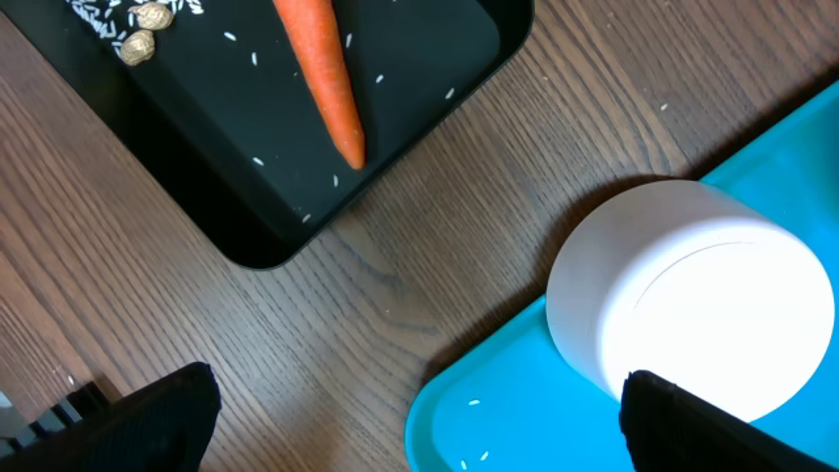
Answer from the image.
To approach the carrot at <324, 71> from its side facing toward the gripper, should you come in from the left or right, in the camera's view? right
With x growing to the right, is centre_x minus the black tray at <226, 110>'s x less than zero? no
